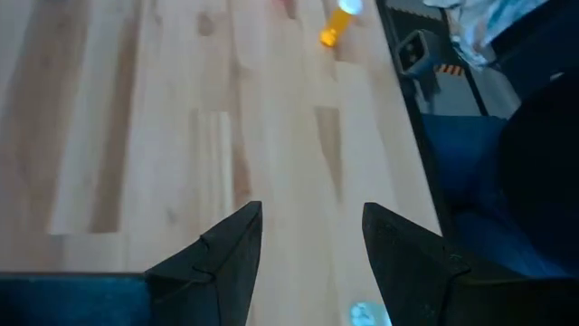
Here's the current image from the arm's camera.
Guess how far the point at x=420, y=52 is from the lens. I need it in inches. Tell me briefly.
Looks like 14.3 inches.
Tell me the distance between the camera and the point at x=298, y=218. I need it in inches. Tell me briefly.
I'd say 10.9 inches.
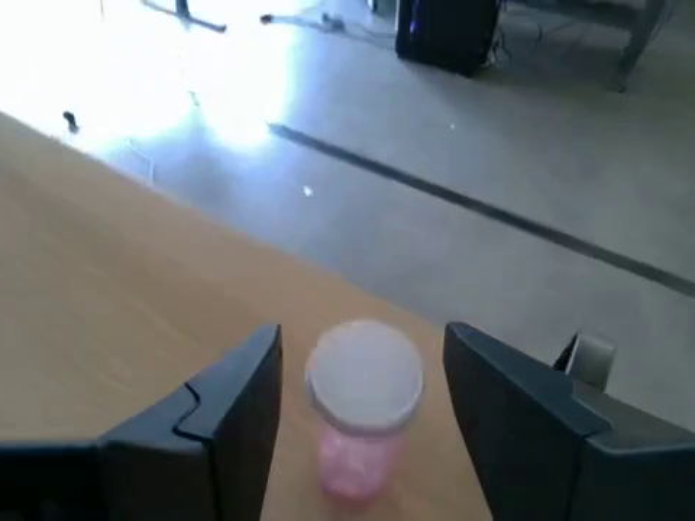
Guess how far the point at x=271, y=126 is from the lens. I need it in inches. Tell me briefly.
Looks like 81.4 inches.
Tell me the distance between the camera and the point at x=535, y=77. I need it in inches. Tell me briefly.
I'd say 98.1 inches.
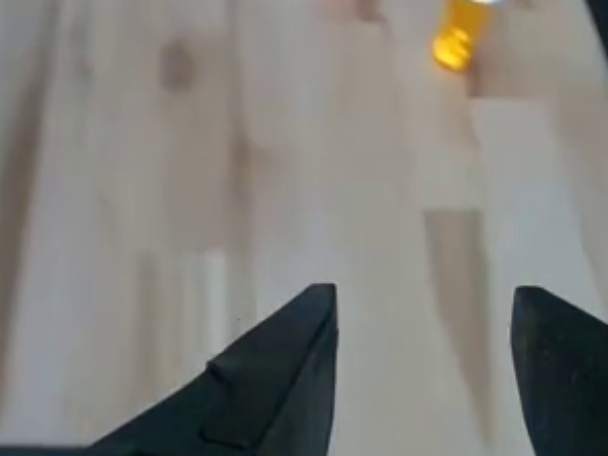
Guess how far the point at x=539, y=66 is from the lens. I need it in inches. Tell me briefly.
Looks like 15.0 inches.
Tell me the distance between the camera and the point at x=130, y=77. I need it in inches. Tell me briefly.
I'd say 14.0 inches.
